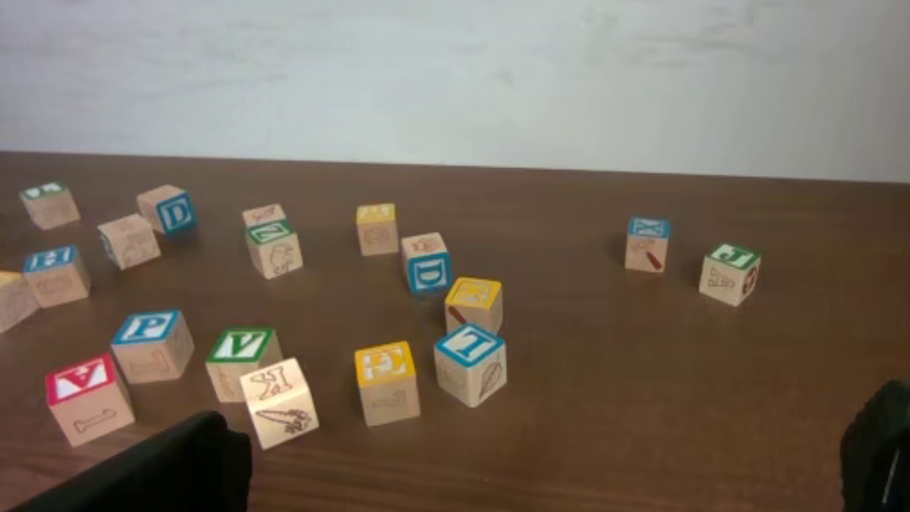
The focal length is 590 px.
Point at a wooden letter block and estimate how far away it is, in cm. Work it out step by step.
Location: (384, 363)
Edge pixels: (380, 347), (395, 421)
Apparent size = sqrt((395 - 380)^2 + (421 - 347)^2) = 76 px
Real size ≈ 4.2 cm
Depth = focal length * real size / apparent size = 590 * 4.2 / 76 = 32.6 cm
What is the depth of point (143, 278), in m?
0.461
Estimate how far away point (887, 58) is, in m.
0.555
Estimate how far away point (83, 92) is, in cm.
66.3
